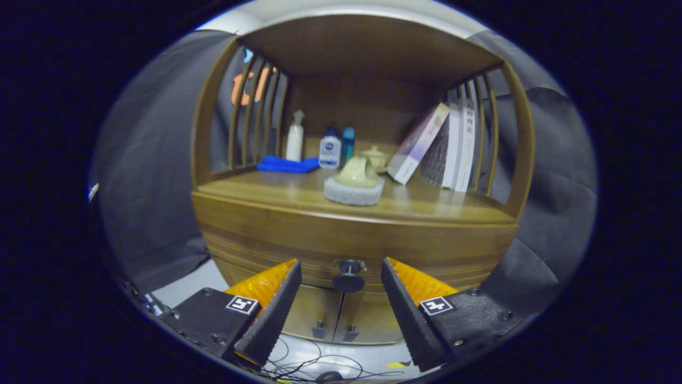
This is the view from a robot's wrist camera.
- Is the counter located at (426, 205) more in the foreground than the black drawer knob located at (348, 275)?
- No
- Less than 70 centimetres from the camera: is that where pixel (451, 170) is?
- Yes
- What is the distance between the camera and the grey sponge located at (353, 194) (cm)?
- Close to 19.7 centimetres.
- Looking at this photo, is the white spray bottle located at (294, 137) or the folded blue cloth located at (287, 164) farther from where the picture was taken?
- The white spray bottle is more distant.
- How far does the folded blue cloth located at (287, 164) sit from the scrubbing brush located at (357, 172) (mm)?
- About 248 millimetres, straight-line.
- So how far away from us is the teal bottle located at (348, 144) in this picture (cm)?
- It's about 47.9 centimetres away.
